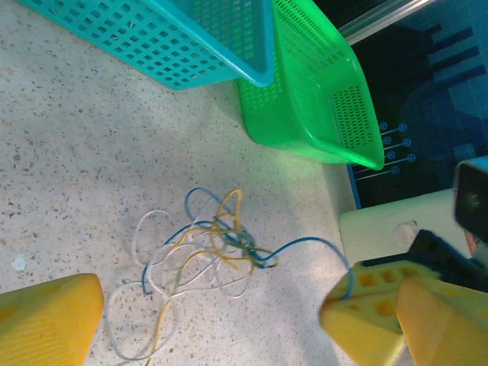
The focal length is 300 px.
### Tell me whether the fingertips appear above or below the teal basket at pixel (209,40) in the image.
below

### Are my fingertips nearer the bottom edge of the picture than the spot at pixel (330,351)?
no

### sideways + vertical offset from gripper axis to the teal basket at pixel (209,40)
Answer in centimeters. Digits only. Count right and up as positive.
-3.1, 6.7

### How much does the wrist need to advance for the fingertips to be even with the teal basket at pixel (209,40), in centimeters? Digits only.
17.7

